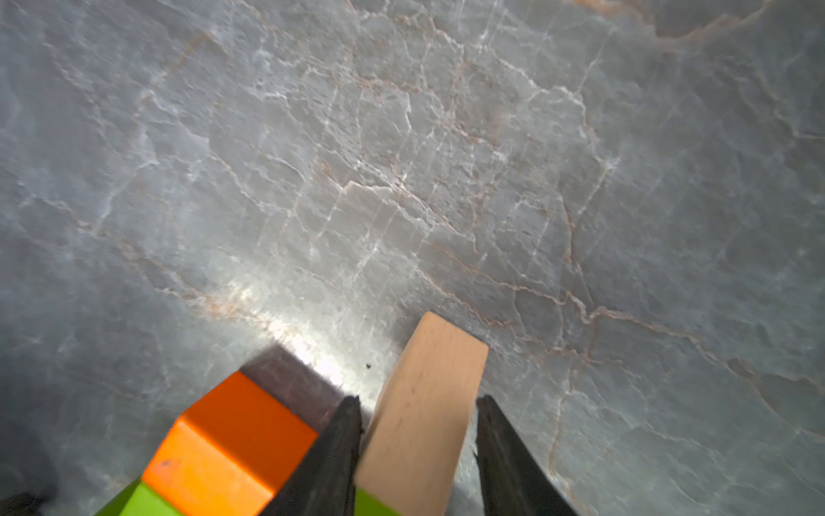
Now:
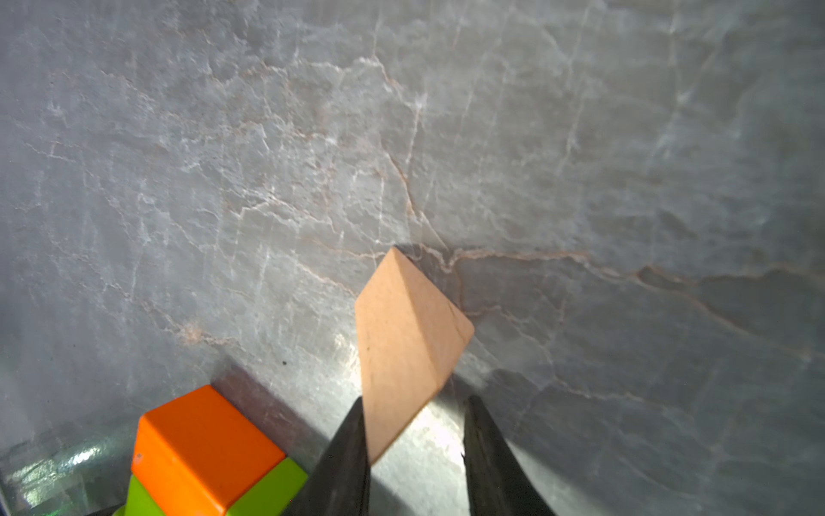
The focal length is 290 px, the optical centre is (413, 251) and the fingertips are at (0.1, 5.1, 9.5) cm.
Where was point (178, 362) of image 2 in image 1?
[182, 335]
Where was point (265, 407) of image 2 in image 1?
[326, 407]
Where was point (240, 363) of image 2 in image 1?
[299, 355]
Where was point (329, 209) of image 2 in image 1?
[476, 225]
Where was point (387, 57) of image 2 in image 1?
[592, 102]
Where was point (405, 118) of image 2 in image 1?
[591, 171]
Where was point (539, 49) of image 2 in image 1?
[726, 169]
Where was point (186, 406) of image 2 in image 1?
[225, 401]
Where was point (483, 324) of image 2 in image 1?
[602, 372]
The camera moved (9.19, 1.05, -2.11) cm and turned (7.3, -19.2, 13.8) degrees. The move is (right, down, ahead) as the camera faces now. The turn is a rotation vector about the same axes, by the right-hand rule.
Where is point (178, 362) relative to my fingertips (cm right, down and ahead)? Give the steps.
Match in image 1: (182, 335)
Lens distortion: small
Without the rotation = (182, 335) rotated by (-7.3, 19.2, -13.8) degrees = (329, 395)
Parallax in x = 329 - 178 = 151 px
Pixels from centre = 329 - 413 = -84 px
Depth = (focal length * move right - pixels from centre * move ahead) / parallax = (290 * 9.19 - (-84) * (-2.11)) / 151 = (2665.1 - 177.24) / 151 = 2487.86 / 151 = 16.5 cm
Right of the camera: about -13.5 cm
Down from the camera: about 5.9 cm
Offset = (right, down, depth) - fingertips = (-13.5, 5.9, 16.5) - (0.1, 5.1, 9.5) = (-13.6, 0.8, 7.0) cm
If I closed now, would that point be between the fingertips? no
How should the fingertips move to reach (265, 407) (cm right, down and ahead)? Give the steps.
Match in image 1: (326, 407)
Lens distortion: small
Without the rotation = (326, 407) rotated by (-7.3, 19.2, -13.8) degrees = (468, 460)
Parallax in x = 468 - 265 = 203 px
Pixels from centre = 468 - 413 = 55 px
Depth = (focal length * move right - pixels from centre * move ahead) / parallax = (290 * 9.19 - 55 * (-2.11)) / 203 = (2665.1 - (-116.05)) / 203 = 2781.15 / 203 = 13.7 cm
Right of the camera: about -7.0 cm
Down from the camera: about 6.9 cm
Offset = (right, down, depth) - fingertips = (-7.0, 6.9, 13.7) - (0.1, 5.1, 9.5) = (-7.1, 1.8, 4.2) cm
If I closed now, would that point be between the fingertips? no
